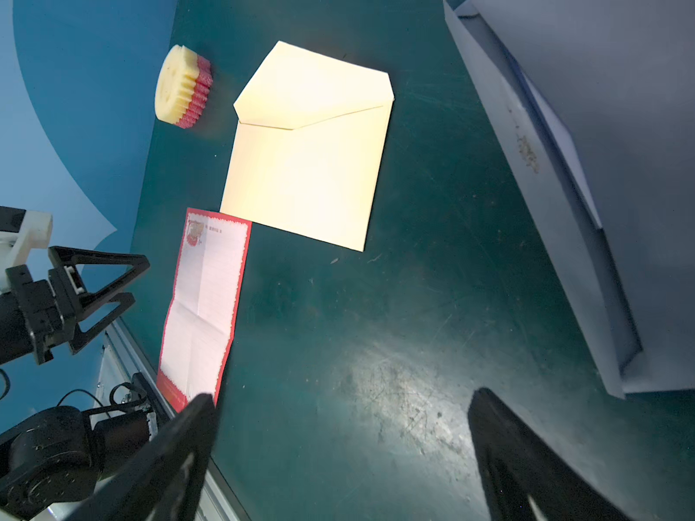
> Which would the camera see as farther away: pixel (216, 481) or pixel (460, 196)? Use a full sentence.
Between pixel (216, 481) and pixel (460, 196), the greater distance from the camera belongs to pixel (216, 481).
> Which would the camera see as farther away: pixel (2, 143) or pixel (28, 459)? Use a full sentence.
Between pixel (2, 143) and pixel (28, 459), the greater distance from the camera belongs to pixel (2, 143).
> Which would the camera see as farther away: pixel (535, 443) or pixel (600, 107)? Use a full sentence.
Between pixel (535, 443) and pixel (600, 107), the greater distance from the camera belongs to pixel (600, 107).
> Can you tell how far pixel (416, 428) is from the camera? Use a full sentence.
The distance from the camera to pixel (416, 428) comes out to 191 mm.
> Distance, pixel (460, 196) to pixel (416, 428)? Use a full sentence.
A string stretched from pixel (460, 196) to pixel (416, 428) would measure 138 mm.
